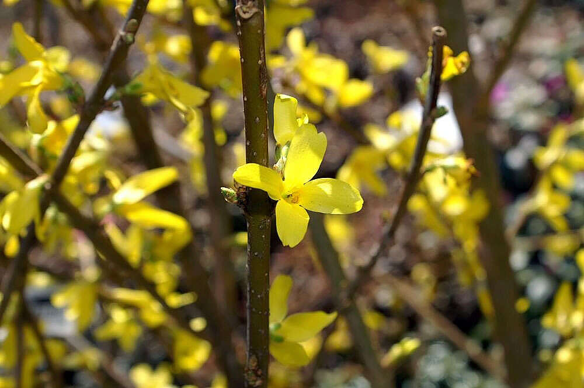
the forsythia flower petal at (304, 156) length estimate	1.7cm
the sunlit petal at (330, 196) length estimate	1.7cm
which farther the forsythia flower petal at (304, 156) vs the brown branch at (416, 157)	the brown branch
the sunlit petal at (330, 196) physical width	0.9cm
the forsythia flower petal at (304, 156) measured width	0.9cm
